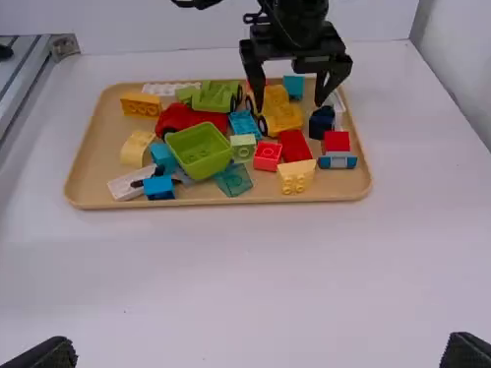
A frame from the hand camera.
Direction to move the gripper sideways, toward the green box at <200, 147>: left.
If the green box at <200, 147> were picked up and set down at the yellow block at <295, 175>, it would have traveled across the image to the right.
